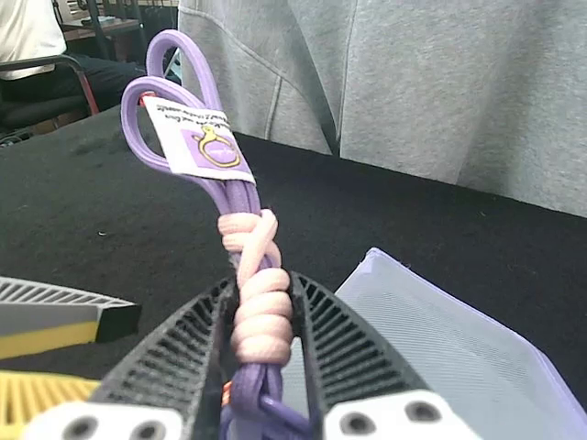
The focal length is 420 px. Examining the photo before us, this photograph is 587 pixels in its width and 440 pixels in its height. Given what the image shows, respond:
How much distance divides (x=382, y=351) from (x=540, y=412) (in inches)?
7.76

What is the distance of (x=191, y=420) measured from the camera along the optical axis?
7.6 centimetres

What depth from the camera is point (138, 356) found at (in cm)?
9.1

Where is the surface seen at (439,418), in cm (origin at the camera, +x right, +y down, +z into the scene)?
(2.8, 3.8, 7.7)

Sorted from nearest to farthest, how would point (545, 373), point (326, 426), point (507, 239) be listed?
1. point (326, 426)
2. point (545, 373)
3. point (507, 239)

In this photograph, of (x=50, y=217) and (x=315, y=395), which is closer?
(x=315, y=395)

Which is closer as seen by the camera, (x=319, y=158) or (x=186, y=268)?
(x=186, y=268)

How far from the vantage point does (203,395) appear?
8.5 centimetres

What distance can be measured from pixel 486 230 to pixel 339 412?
327 millimetres

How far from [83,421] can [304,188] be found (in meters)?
0.374

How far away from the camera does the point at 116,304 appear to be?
160mm

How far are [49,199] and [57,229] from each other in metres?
0.063

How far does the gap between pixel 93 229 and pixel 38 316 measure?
264mm

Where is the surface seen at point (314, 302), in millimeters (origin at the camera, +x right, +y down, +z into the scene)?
(7, 25, 116)

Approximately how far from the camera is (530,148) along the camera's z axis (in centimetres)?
40.6

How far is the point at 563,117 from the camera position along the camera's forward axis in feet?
1.240

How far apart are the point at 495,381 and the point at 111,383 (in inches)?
9.26

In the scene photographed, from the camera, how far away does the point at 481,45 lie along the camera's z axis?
38.0 cm

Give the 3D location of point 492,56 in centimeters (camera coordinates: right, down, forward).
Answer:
(18.6, -14.3, 38.1)

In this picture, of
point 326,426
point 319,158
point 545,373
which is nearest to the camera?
point 326,426

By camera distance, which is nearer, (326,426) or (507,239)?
(326,426)

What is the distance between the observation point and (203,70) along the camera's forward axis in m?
0.153

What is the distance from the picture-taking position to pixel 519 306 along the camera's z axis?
11.42 inches
